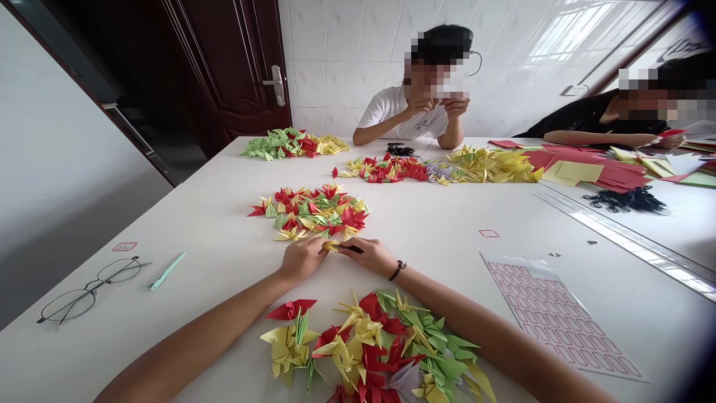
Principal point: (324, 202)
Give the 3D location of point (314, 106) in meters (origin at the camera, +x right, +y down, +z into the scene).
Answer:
(-0.094, -1.207, 1.669)

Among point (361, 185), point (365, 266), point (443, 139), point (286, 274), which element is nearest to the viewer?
point (286, 274)

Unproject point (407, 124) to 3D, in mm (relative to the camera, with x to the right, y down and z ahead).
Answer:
(436, -540, 928)

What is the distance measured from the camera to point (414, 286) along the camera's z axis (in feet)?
0.925

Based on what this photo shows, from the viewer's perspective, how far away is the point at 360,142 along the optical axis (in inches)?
34.78

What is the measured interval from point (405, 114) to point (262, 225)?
2.428ft

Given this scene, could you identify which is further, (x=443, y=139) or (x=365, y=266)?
(x=443, y=139)

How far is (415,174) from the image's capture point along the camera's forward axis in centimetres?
63.4

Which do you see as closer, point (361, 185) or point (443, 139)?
point (361, 185)

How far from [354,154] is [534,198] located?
666mm

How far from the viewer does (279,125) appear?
1.743m

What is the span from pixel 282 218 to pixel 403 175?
0.480 metres

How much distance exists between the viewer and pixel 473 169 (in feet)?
2.202

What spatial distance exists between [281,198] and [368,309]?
1.238 feet

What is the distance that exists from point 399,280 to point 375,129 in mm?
813

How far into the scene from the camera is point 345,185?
583 mm

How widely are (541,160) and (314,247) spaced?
3.504 feet

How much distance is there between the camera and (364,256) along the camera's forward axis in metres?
0.308

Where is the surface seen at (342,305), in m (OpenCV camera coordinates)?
(0.028, 0.212, 0.276)

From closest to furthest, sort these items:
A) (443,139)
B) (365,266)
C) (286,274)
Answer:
(286,274)
(365,266)
(443,139)

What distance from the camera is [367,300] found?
28.2 cm

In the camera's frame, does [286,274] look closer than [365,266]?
Yes

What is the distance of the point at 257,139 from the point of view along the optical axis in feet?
3.048
